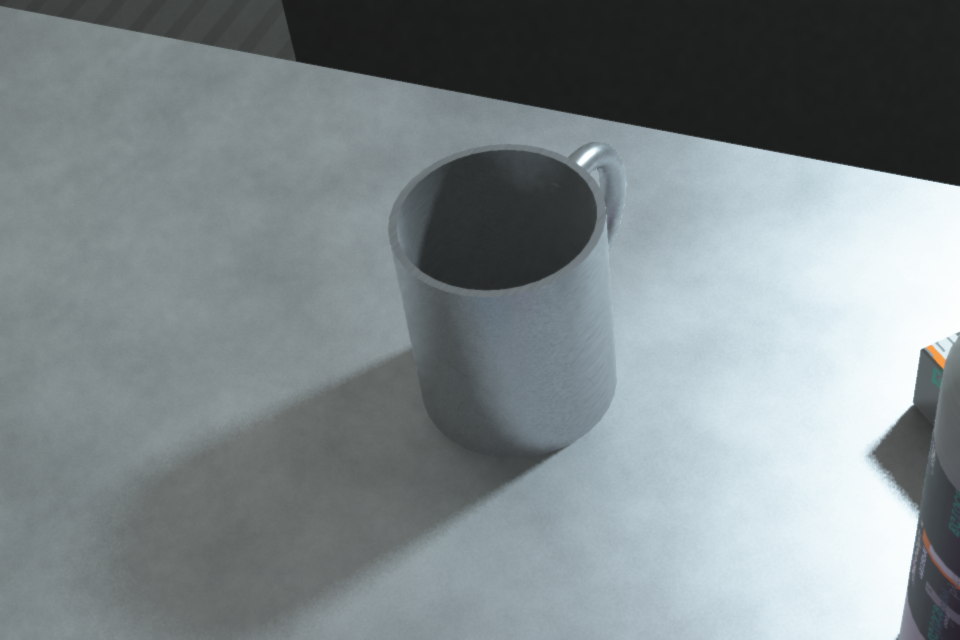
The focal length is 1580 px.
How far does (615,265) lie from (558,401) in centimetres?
9.7

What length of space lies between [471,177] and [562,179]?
3.3 centimetres

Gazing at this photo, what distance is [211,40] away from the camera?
183.8cm

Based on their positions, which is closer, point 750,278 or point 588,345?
point 588,345

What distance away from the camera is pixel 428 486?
570 mm

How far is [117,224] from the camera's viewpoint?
0.683m

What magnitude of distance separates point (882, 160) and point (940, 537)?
66.4 centimetres

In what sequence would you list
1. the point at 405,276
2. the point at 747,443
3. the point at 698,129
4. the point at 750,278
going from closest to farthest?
the point at 405,276 → the point at 747,443 → the point at 750,278 → the point at 698,129

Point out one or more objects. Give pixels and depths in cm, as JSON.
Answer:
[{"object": "mug", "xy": [522, 338], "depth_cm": 52.7}]

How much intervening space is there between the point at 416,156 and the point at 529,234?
0.120 m

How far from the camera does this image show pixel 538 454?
0.574 m

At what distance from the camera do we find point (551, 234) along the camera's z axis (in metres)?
0.584

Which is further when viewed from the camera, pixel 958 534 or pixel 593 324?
pixel 593 324

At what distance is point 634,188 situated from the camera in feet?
2.177

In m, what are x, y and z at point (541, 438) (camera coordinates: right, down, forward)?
(0.022, 0.043, 0.568)

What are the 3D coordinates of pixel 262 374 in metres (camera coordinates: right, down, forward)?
(-0.085, 0.021, 0.615)

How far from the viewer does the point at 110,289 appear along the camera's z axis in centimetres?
65.6

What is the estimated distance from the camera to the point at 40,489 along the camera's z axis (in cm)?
58.8
